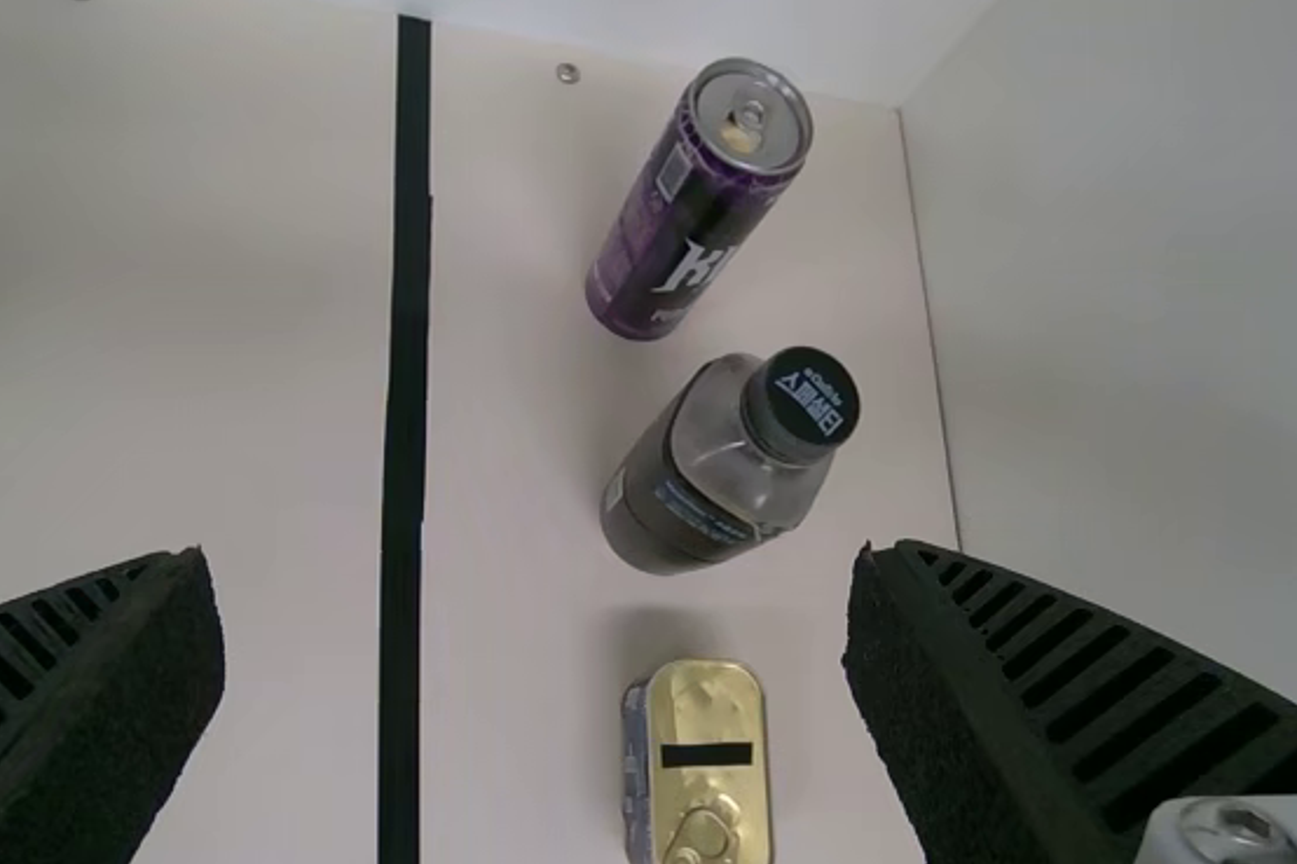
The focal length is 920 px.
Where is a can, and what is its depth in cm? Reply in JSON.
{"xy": [731, 148], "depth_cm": 36.5}
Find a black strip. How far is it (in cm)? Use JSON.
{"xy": [403, 467], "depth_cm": 44.5}
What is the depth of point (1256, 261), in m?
0.366
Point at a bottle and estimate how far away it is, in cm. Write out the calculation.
Location: (726, 471)
Edge pixels: (668, 408), (801, 519)
Span in the image = √((801 − 668)² + (519 − 408)²) = 173 px
Real span ≈ 6.8 cm
Distance from the camera = focal length × real span ÷ span in the image = 920 × 6.8 ÷ 173 = 36.2 cm
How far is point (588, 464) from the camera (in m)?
0.473
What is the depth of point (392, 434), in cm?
44.8
